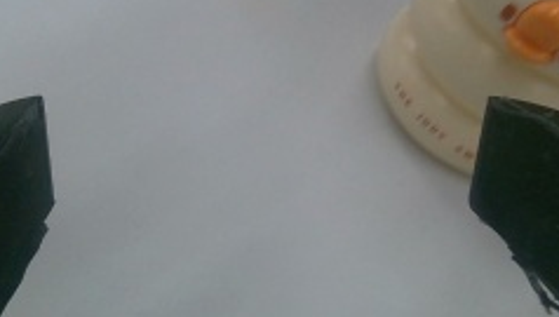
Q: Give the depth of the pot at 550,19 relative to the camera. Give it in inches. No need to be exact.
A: About 7 inches
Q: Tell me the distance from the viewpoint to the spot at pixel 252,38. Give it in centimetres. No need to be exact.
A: About 25 centimetres
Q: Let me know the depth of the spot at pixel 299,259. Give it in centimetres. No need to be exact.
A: About 20 centimetres
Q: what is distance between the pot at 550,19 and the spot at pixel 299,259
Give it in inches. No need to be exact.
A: About 5 inches
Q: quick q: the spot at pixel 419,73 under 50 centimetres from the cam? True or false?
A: True
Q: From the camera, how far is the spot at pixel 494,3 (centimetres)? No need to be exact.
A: About 18 centimetres
